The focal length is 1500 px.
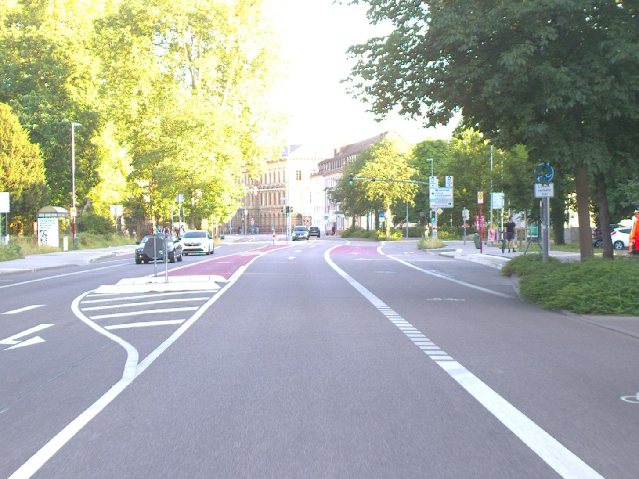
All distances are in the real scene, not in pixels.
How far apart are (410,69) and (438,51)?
8.68 feet

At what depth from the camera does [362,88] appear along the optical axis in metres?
30.9

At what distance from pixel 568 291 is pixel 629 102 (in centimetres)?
388

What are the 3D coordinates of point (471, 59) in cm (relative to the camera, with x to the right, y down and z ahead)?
(317, -372, 3135)

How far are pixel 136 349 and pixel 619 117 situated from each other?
1357cm

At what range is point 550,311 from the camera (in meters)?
27.1

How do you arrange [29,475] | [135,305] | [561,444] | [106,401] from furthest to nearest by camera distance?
[135,305]
[106,401]
[561,444]
[29,475]

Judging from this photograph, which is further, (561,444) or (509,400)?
(509,400)

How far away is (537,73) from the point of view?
30.1m

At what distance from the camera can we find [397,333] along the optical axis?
2108cm

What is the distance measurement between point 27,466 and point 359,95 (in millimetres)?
22318

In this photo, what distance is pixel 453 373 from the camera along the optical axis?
15.6 meters

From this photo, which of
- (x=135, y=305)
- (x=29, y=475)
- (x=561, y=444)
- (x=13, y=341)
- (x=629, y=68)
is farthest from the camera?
(x=629, y=68)

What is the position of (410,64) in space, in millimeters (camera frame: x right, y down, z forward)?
(1837, -3518, 30465)

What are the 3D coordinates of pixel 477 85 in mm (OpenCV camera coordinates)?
(3422, -3308, 32654)

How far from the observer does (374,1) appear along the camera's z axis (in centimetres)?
3139

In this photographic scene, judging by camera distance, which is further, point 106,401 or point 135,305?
point 135,305

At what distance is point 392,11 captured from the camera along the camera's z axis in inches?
1262

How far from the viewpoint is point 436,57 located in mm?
33447

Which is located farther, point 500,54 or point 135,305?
point 500,54

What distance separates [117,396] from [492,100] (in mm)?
21639

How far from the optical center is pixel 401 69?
30.4 m

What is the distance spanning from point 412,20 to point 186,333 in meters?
11.7
